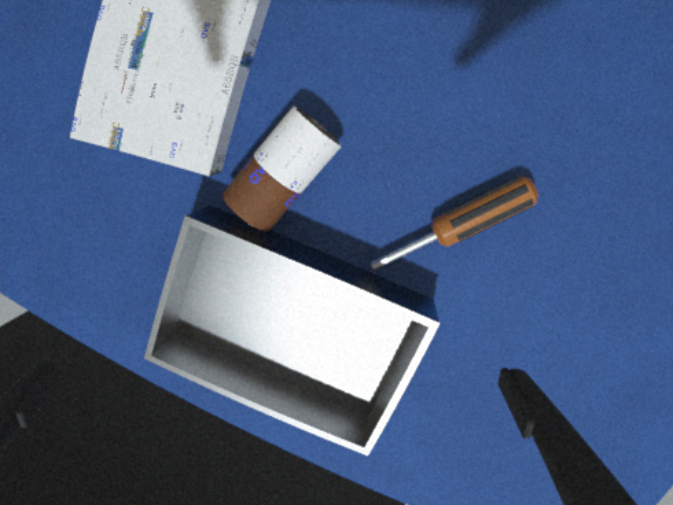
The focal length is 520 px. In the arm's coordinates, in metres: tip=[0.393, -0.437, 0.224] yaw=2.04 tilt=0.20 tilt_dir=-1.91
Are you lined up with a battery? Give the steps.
Battery: pixel (280, 169)
Spot straight below the gripper: (346, 225)
Offset right in the image ≈ -0.030 m
Offset up in the image ≈ 0.033 m
Image right, in the arm's axes = (cos(yaw), sin(yaw)) = (cos(2.04), sin(2.04)) = (-0.452, 0.892)
Image up, in the arm's axes = (-sin(yaw), cos(yaw)) = (-0.892, -0.452)
Move = offset right × image right + offset up × image up = -0.030 × (-0.452, 0.892) + 0.033 × (-0.892, -0.452) = (-0.016, -0.042) m
New position = tip + move = (0.393, -0.437) + (-0.016, -0.042) = (0.377, -0.479) m
Distance to move = √((-0.016)² + (-0.042)²) = 0.045 m
Lined up (within 0.02 m)? 0.045 ≥ 0.02, so no
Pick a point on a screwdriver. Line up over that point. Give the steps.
Screwdriver: pixel (474, 216)
Spot straight below the gripper: (346, 225)
Offset right in the image ≈ 0.069 m
Offset up in the image ≈ 0.011 m
Image right, in the arm's axes = (cos(yaw), sin(yaw)) = (cos(2.04), sin(2.04)) = (-0.452, 0.892)
Image up, in the arm's axes = (-sin(yaw), cos(yaw)) = (-0.892, -0.452)
Move = offset right × image right + offset up × image up = 0.069 × (-0.452, 0.892) + 0.011 × (-0.892, -0.452) = (-0.041, 0.057) m
New position = tip + move = (0.393, -0.437) + (-0.041, 0.057) = (0.352, -0.380) m
Distance to move = √((-0.041)² + 0.057²) = 0.070 m
Lined up to begin with (within 0.02 m)? 0.070 ≥ 0.02, so no
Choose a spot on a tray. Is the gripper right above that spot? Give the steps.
Tray: pixel (289, 328)
Spot straight below the gripper: (346, 225)
Offset right in the image ≈ -0.033 m
Offset up in the image ≈ -0.064 m
Image right, in the arm's axes = (cos(yaw), sin(yaw)) = (cos(2.04), sin(2.04)) = (-0.452, 0.892)
Image up, in the arm's axes = (-sin(yaw), cos(yaw)) = (-0.892, -0.452)
Move = offset right × image right + offset up × image up = -0.033 × (-0.452, 0.892) + (-0.064) × (-0.892, -0.452) = (0.072, -0.001) m
New position = tip + move = (0.393, -0.437) + (0.072, -0.001) = (0.465, -0.438) m
Distance to move = √(0.072² + (-0.001)²) = 0.072 m
Lined up (within 0.02 m)? 0.072 ≥ 0.02, so no
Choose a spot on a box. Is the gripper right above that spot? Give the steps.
Box: pixel (169, 67)
Spot straight below the gripper: (346, 225)
Offset right in the image ≈ -0.094 m
Offset up in the image ≈ 0.090 m
Image right, in the arm's axes = (cos(yaw), sin(yaw)) = (cos(2.04), sin(2.04)) = (-0.452, 0.892)
Image up, in the arm's axes = (-sin(yaw), cos(yaw)) = (-0.892, -0.452)
Move = offset right × image right + offset up × image up = -0.094 × (-0.452, 0.892) + 0.090 × (-0.892, -0.452) = (-0.038, -0.125) m
New position = tip + move = (0.393, -0.437) + (-0.038, -0.125) = (0.355, -0.562) m
Distance to move = √((-0.038)² + (-0.125)²) = 0.131 m
Lined up (within 0.02 m)? 0.131 ≥ 0.02, so no
